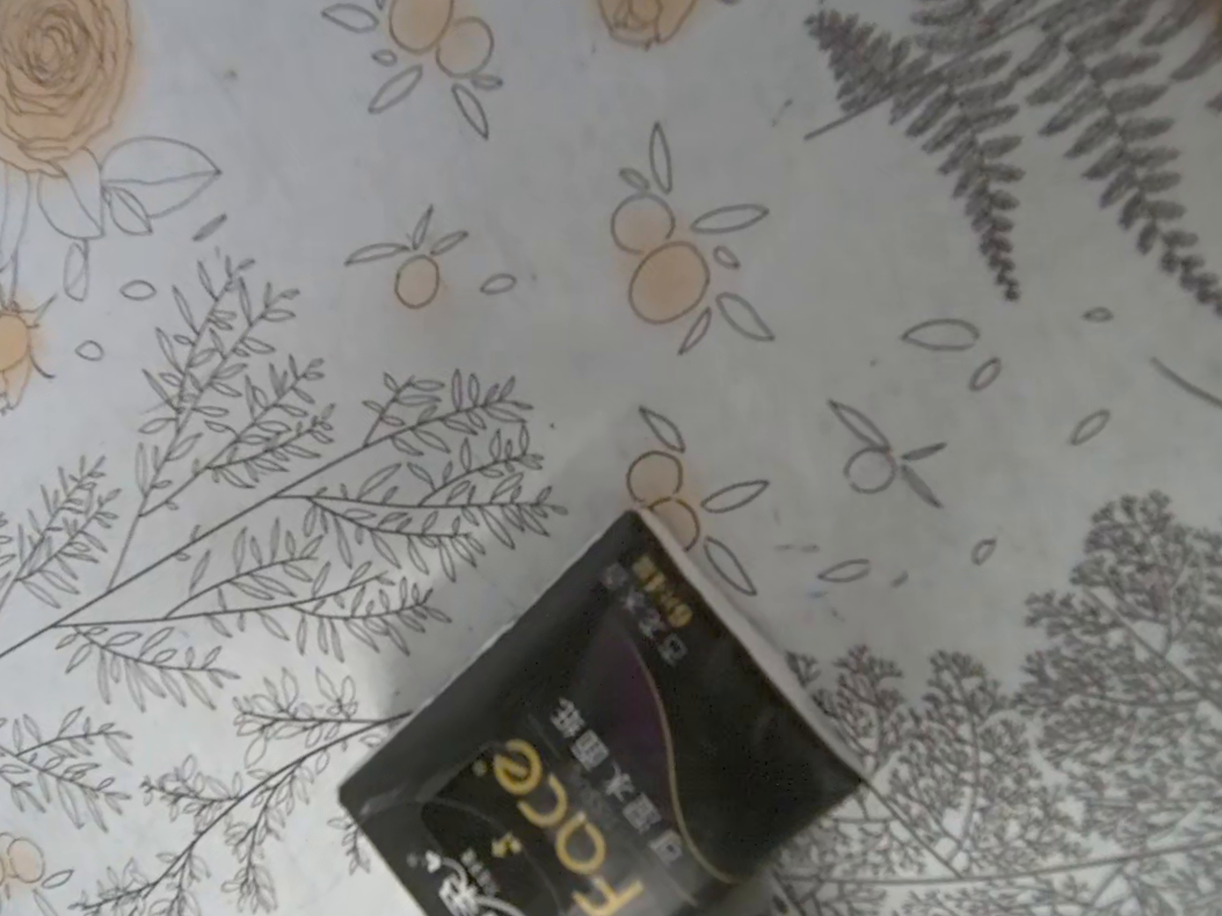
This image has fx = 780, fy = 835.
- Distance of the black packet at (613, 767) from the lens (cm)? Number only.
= 10.9
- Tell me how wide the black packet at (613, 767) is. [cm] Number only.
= 6.2
